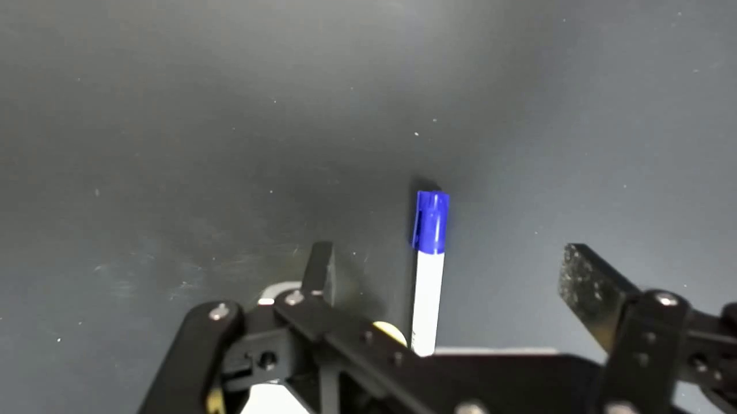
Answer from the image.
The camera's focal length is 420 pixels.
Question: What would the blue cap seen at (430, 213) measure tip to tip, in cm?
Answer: 3.9

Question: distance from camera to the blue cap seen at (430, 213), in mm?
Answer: 253

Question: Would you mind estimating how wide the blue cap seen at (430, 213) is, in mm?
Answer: 19

